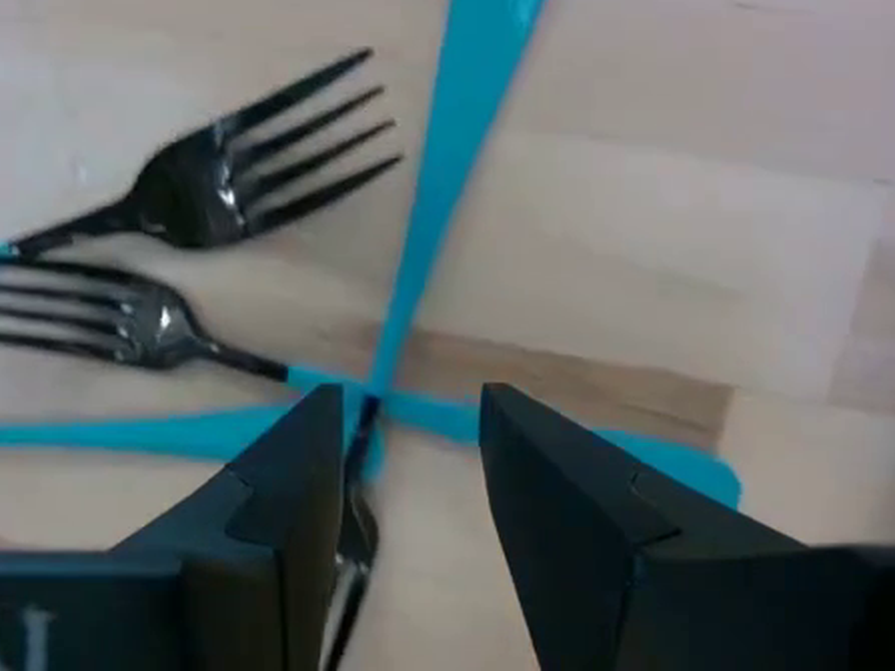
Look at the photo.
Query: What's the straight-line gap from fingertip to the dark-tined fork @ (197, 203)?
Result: 7.4 cm
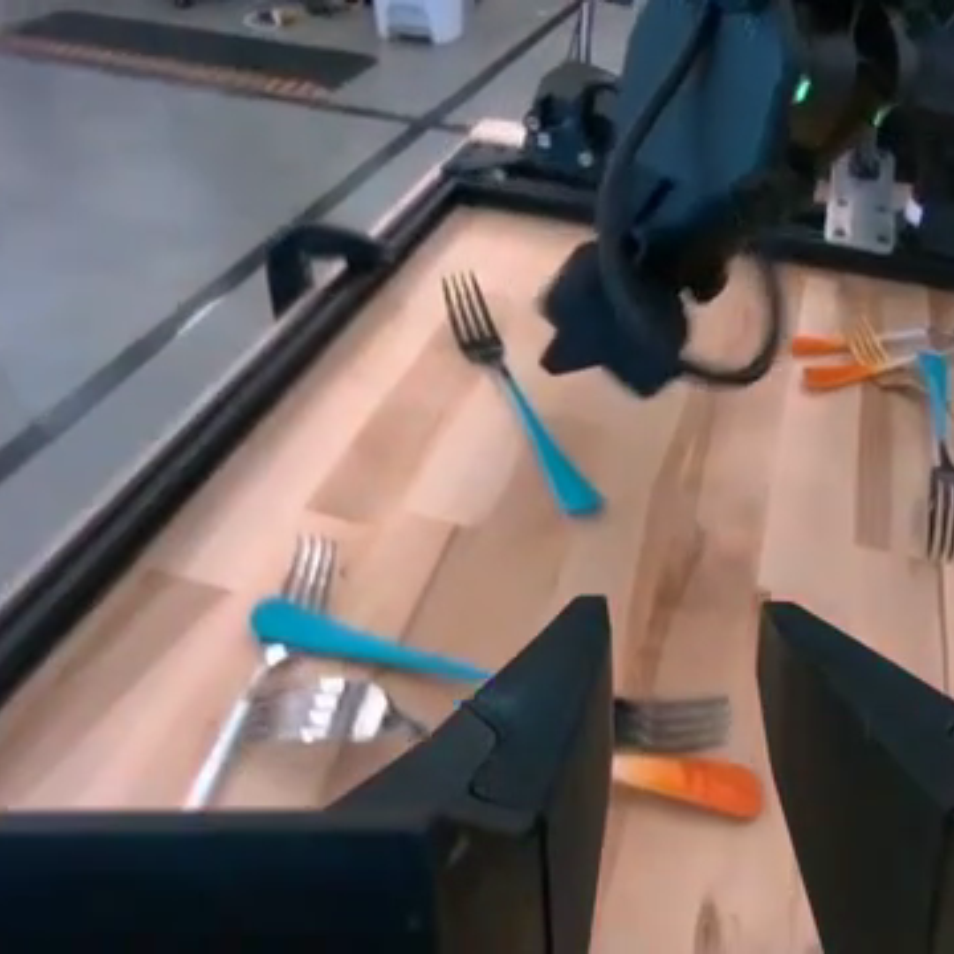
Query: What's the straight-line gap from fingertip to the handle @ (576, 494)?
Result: 32.4 cm
